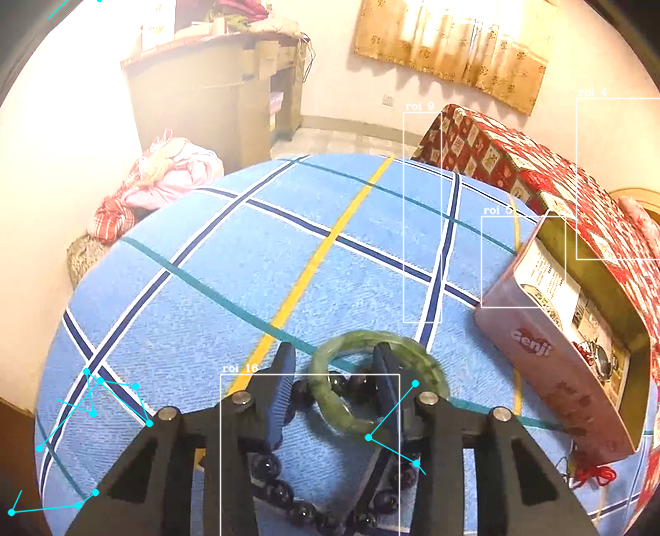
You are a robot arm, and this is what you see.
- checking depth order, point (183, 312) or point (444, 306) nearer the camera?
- point (183, 312)
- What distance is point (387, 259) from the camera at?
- 0.168 m
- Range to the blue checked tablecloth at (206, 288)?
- 0.135 m
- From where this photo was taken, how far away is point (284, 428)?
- 0.102 m
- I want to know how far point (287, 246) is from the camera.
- 0.162 m
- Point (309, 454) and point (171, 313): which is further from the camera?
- point (171, 313)
